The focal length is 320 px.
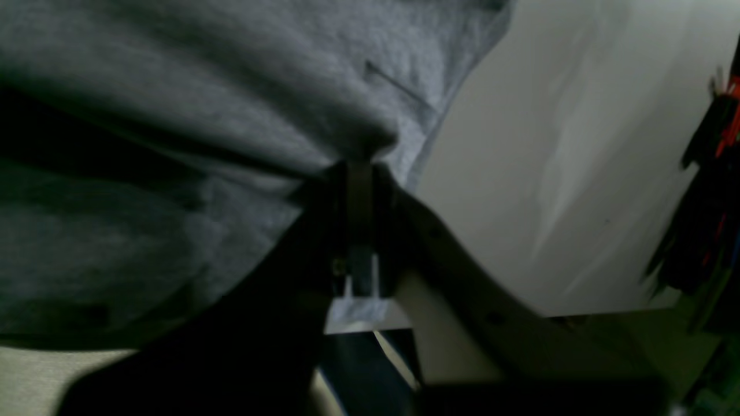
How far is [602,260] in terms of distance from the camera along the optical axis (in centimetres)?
39.1

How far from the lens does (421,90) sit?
0.508 feet

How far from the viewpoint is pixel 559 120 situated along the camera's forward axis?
249 millimetres

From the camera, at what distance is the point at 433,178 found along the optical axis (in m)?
0.204

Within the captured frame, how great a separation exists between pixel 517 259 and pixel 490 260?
1.64 inches

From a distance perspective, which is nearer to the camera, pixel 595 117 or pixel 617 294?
pixel 595 117

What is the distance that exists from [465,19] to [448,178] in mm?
92

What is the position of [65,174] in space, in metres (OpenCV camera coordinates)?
(-0.105, -0.012, 0.107)

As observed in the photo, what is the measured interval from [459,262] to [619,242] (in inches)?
17.32

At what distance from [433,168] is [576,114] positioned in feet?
0.491

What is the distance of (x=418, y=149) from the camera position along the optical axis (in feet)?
0.541

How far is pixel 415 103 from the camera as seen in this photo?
0.155 metres

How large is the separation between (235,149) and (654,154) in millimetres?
442

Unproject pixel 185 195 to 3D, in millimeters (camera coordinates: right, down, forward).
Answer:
(-72, -5, 123)

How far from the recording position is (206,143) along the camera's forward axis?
118 mm

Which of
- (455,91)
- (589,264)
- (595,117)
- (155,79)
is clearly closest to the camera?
(155,79)

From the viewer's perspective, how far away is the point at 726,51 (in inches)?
13.61

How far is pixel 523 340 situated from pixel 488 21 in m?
0.168

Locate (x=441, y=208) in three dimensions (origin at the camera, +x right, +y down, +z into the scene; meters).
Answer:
(0.049, 0.000, 0.218)

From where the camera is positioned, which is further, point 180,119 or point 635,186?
point 635,186

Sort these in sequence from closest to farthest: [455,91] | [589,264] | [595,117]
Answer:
[455,91]
[595,117]
[589,264]

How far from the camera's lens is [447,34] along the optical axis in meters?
0.153

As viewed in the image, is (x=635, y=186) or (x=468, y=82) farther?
(x=635, y=186)
